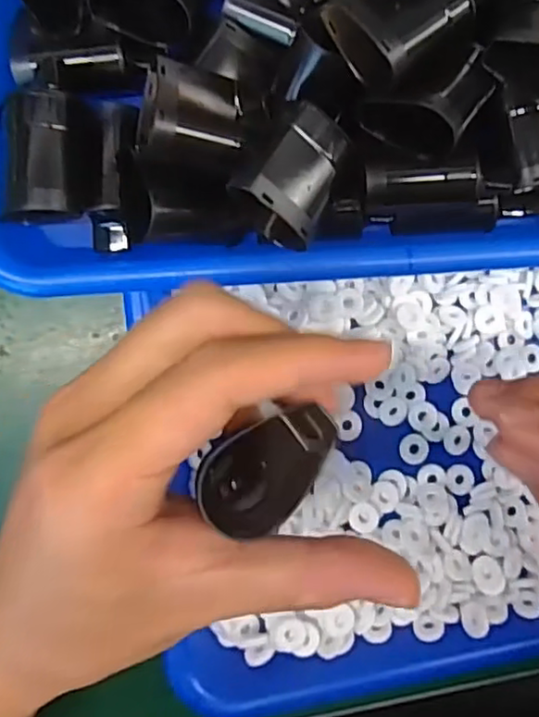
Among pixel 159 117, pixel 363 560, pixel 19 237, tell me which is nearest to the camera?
pixel 363 560

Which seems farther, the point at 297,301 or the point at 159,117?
the point at 297,301

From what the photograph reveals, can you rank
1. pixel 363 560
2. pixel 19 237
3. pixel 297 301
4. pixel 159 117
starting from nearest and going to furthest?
1. pixel 363 560
2. pixel 159 117
3. pixel 19 237
4. pixel 297 301

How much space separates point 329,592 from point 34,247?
0.530 feet

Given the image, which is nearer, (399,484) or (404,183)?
(404,183)

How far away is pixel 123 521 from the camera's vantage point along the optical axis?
15.5cm

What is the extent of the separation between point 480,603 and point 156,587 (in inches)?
6.95

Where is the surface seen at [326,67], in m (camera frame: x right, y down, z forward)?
(0.020, -0.103, 0.203)

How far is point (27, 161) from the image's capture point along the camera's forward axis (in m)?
0.210

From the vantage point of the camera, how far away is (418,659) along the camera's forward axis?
0.941 ft

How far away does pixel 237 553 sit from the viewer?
6.66 inches

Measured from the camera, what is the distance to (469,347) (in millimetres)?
280

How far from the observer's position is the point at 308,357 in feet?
0.500

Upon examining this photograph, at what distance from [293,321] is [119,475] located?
130 millimetres

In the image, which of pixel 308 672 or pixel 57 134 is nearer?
pixel 57 134

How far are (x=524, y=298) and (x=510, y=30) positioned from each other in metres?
0.133

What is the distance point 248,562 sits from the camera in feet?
0.552

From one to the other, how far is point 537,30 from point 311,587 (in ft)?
0.604

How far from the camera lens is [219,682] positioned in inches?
11.14

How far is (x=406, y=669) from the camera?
287mm

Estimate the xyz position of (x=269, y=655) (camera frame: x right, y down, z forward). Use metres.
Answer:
(0.002, 0.124, 0.290)

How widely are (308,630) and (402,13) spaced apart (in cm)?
25.1

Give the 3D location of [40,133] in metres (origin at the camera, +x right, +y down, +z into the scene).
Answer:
(-0.077, -0.077, 0.209)
